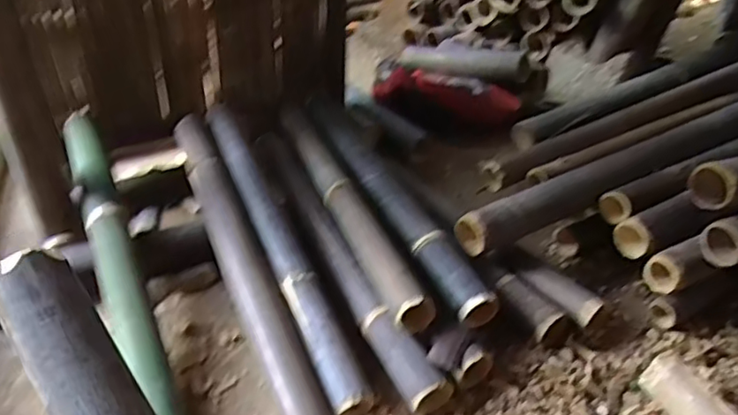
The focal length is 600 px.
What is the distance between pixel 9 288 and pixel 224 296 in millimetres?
510

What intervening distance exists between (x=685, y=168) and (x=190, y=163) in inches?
34.18

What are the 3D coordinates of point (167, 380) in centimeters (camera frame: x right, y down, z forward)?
(-25.9, 22.2, 77.5)

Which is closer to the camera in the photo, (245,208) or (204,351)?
(204,351)

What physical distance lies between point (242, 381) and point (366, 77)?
963 millimetres

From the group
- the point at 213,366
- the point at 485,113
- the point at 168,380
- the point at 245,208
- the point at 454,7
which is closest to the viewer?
the point at 168,380

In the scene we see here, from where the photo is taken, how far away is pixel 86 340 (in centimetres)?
44.9

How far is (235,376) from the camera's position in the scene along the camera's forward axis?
84.8 centimetres

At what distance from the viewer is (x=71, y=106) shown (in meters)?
1.128

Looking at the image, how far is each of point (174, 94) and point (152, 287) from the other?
17.29 inches

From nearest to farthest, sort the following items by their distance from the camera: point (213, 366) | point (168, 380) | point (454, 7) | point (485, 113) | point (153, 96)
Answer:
point (168, 380)
point (213, 366)
point (153, 96)
point (485, 113)
point (454, 7)

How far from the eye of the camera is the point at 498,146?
4.488 ft

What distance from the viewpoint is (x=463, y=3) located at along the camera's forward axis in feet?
5.451

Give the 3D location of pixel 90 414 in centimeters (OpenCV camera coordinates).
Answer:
(-19.6, 14.6, 42.6)

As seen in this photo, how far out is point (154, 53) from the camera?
1152 mm

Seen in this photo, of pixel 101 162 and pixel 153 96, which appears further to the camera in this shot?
pixel 153 96

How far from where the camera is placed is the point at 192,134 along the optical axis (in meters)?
1.074

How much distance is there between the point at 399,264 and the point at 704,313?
21.54 inches

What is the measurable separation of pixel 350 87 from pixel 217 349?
81.5 centimetres

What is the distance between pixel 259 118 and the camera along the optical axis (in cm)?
119.4

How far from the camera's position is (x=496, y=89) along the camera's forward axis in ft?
4.611

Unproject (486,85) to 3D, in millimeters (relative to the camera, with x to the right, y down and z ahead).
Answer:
(274, -284, 1402)
